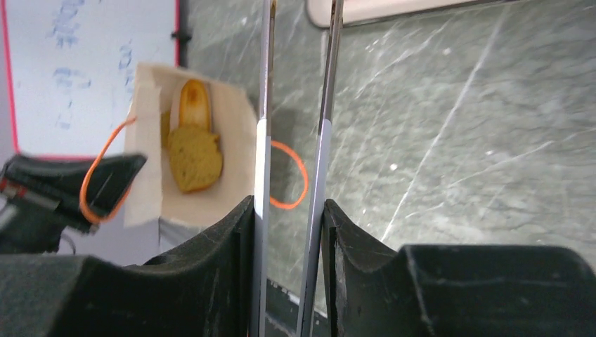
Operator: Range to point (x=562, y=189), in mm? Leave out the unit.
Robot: 249
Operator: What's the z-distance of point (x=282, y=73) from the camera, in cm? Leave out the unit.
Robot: 46
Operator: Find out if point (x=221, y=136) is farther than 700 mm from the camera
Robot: No.
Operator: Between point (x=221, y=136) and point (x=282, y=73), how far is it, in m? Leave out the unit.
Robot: 0.14
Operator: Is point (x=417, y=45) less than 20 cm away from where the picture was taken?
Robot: No.
